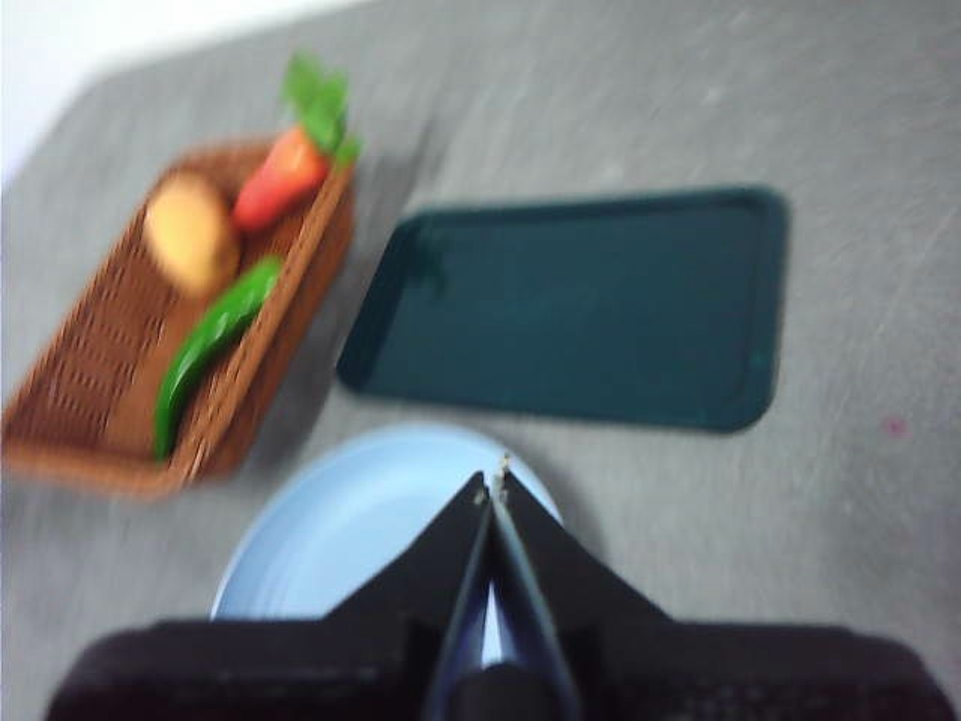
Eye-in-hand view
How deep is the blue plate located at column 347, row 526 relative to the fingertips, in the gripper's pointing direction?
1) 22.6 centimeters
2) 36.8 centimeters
1
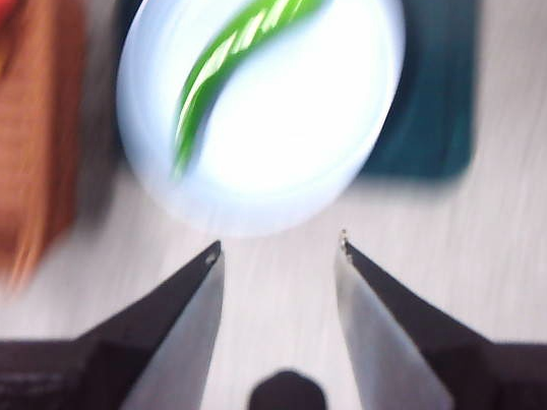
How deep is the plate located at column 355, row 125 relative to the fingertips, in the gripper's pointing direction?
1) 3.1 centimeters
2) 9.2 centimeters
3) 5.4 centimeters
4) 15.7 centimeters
4
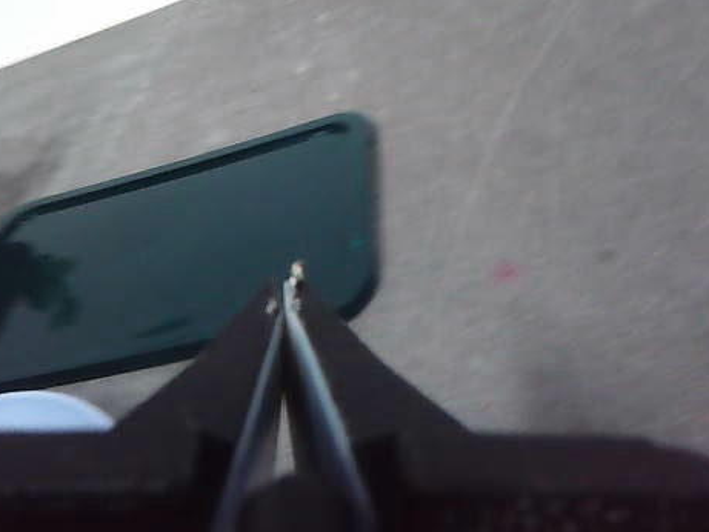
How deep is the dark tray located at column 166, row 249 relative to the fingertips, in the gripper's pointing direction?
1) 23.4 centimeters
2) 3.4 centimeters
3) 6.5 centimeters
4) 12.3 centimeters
1
